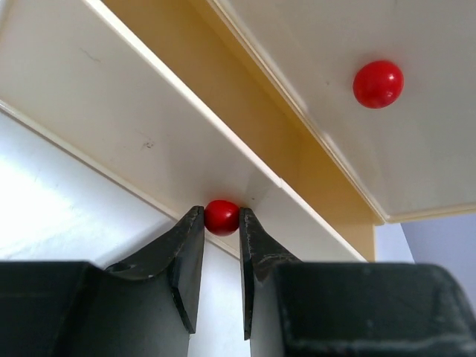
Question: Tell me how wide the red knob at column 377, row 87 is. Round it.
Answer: 2 centimetres.

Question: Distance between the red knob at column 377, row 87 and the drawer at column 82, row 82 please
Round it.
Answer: 11 centimetres.

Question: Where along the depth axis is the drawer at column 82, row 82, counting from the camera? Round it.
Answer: 10 centimetres.

